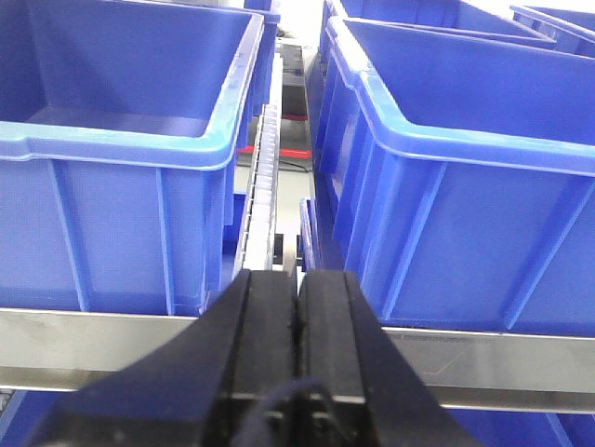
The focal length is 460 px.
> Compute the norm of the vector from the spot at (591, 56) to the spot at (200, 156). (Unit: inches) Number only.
20.7
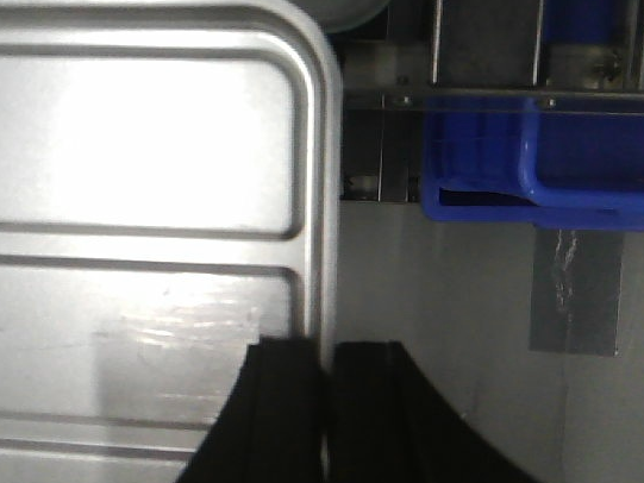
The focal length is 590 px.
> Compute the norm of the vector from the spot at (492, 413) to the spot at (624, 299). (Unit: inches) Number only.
10.6
